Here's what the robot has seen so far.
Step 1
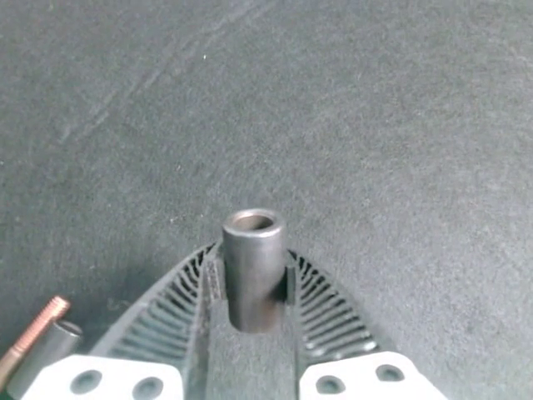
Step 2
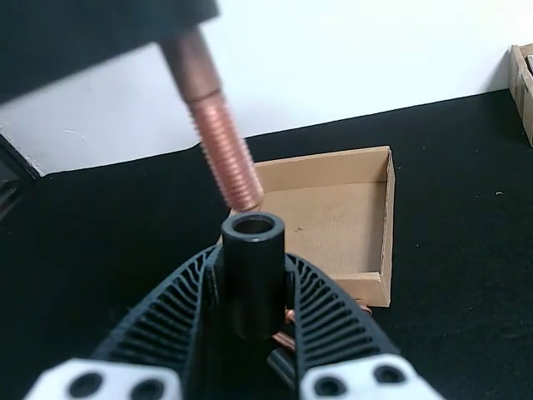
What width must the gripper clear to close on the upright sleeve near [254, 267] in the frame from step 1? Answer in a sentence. The estimated width of the upright sleeve near [254, 267] in the frame from step 1 is 19 mm.
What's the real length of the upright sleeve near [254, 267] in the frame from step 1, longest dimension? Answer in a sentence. The object referred to as the upright sleeve near [254, 267] in the frame from step 1 is roughly 41 mm long.
